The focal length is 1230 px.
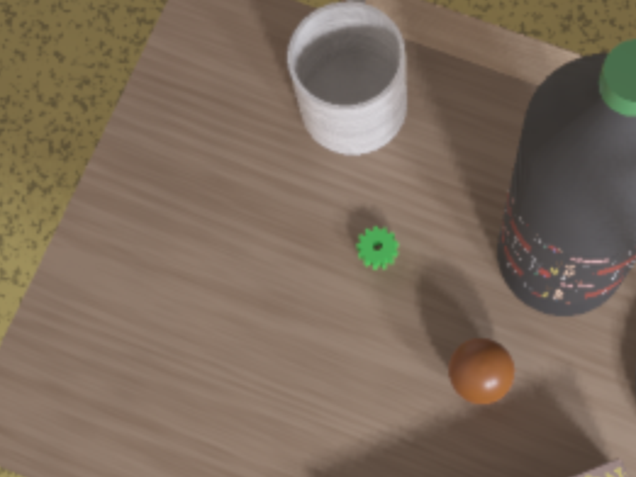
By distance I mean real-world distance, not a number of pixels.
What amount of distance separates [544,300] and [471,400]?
8.0cm

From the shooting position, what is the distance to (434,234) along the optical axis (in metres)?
0.842

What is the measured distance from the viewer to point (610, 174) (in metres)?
0.576

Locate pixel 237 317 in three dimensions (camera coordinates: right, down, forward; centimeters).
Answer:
(-5.5, 5.4, 83.8)

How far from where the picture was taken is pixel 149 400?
32.59 inches

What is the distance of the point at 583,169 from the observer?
0.581 metres

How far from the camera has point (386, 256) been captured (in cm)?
83.0

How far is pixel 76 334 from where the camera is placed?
2.770 feet

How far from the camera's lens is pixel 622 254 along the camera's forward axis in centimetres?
67.2

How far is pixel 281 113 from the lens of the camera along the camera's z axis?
2.873 feet

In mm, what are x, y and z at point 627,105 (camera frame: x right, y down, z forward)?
(135, -58, 535)

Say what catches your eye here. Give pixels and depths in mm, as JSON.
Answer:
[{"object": "bottle", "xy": [595, 176], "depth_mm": 580}, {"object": "mug", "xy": [349, 71], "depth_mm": 876}, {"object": "ball", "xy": [481, 371], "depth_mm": 772}]
